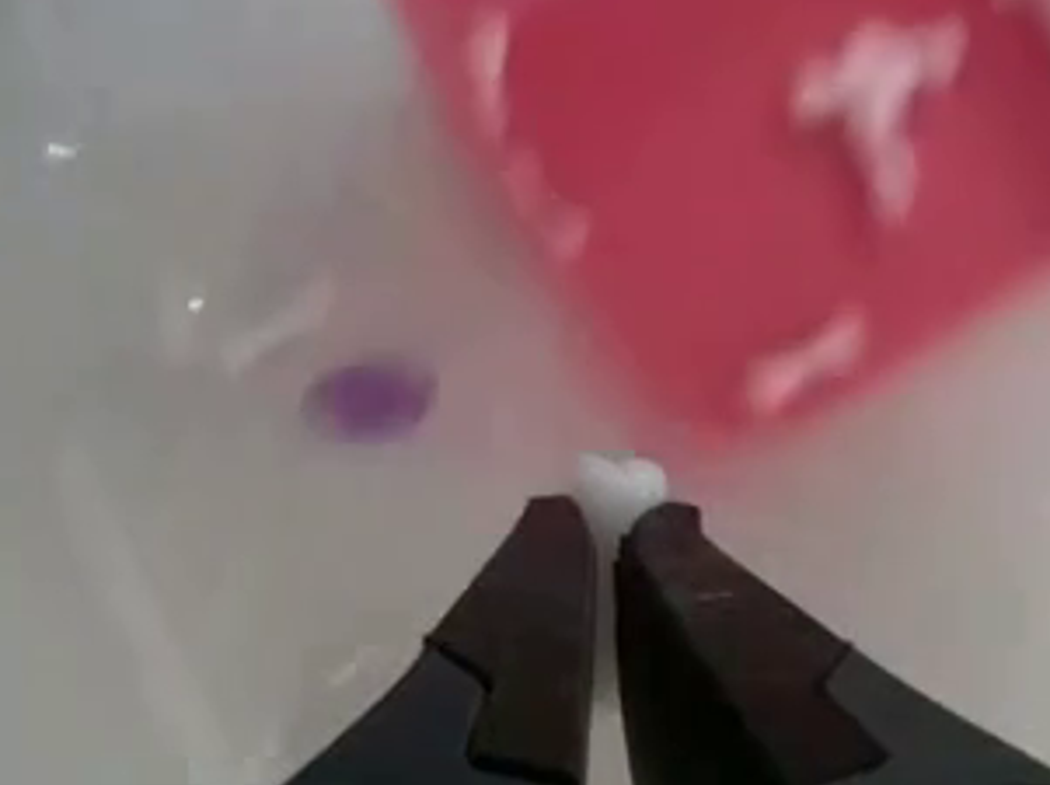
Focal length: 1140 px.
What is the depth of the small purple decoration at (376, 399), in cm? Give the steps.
True size ~ 2.6 cm
Endpoints: (305, 399), (434, 399)
Size in the image = 434 - 305 = 129 px
Distance from the camera = focal length * true size / size in the image = 1140 * 2.6 / 129 = 23.0 cm
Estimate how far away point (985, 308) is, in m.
0.231
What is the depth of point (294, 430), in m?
0.228
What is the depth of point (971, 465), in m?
0.225
